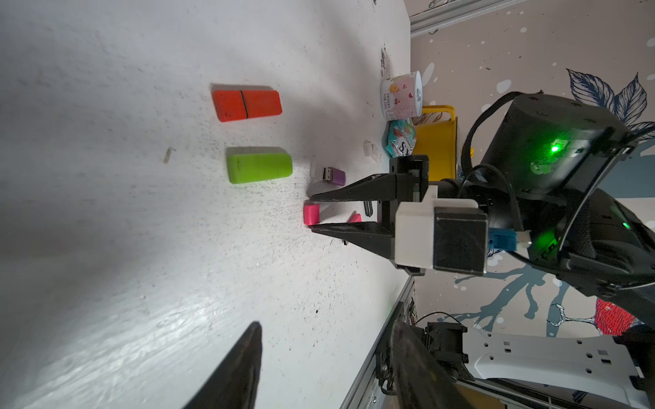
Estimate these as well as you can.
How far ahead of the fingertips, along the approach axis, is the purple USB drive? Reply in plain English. 18.0 centimeters in the pointing direction.
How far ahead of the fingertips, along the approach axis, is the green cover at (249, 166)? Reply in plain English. Looks like 8.3 centimeters.
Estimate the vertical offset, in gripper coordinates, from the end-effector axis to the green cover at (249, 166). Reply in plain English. Go 3.7 centimeters up.
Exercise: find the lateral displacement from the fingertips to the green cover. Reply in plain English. My estimate is 5.1 centimeters left.
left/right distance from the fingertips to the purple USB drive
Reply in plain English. Estimate: 0.8 centimeters right.
